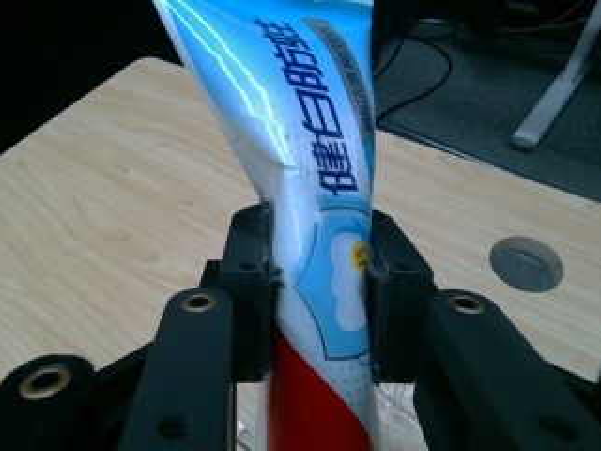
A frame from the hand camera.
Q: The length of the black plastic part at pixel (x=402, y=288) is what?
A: 3.7 centimeters
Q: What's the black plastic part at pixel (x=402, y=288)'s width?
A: 1.5 centimeters
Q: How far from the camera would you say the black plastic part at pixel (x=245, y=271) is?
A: 9.5 centimeters
